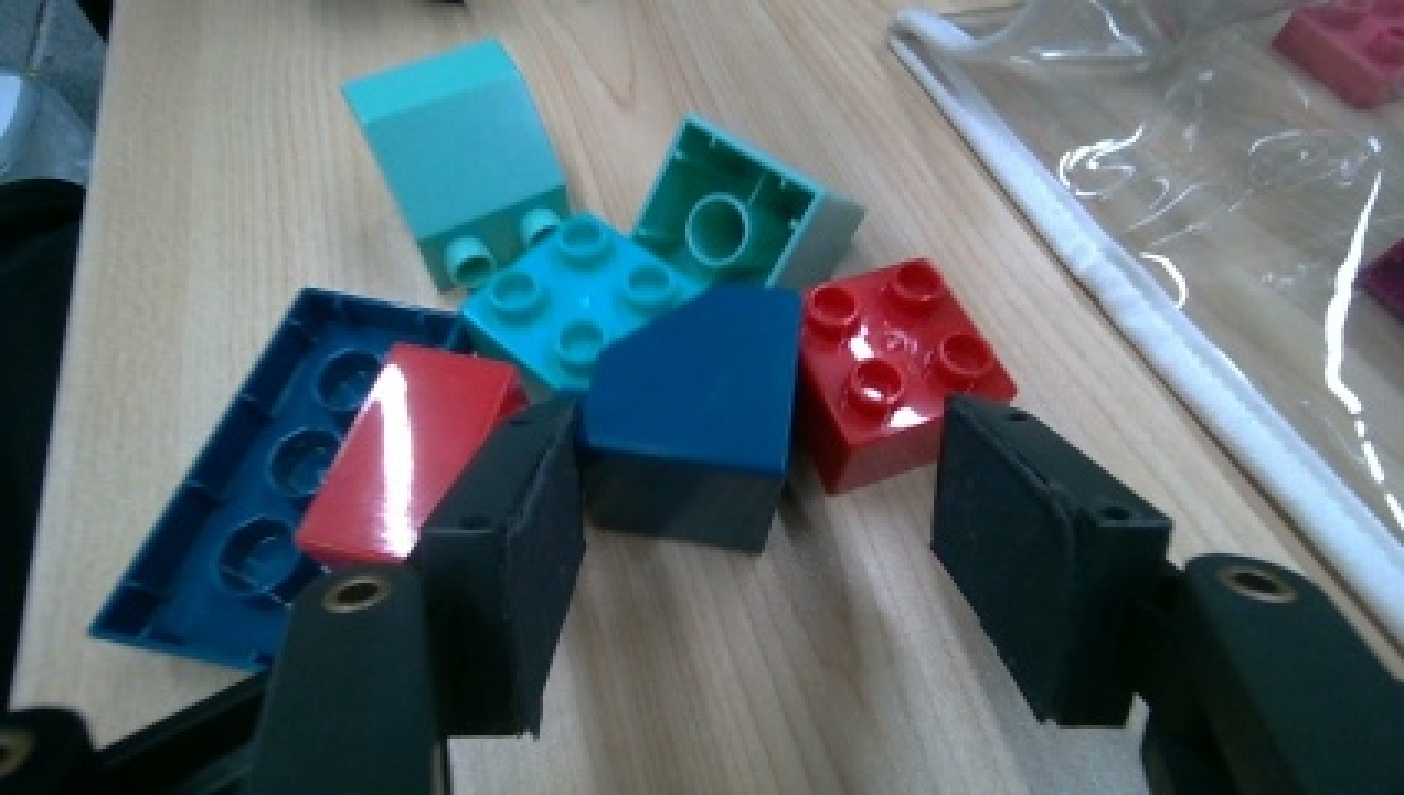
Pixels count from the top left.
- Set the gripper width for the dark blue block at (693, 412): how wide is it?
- about 0.027 meters
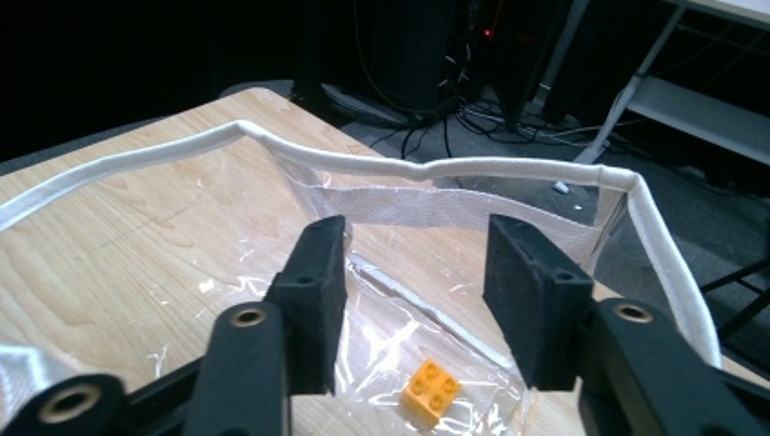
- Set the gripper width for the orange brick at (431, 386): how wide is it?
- about 0.031 meters
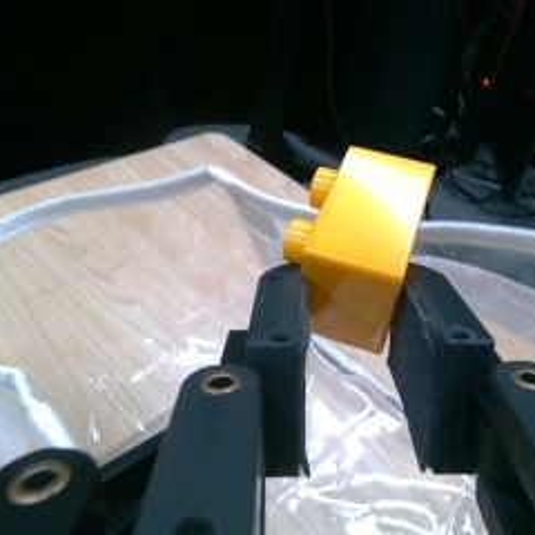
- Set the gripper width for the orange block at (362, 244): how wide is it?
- about 0.028 meters
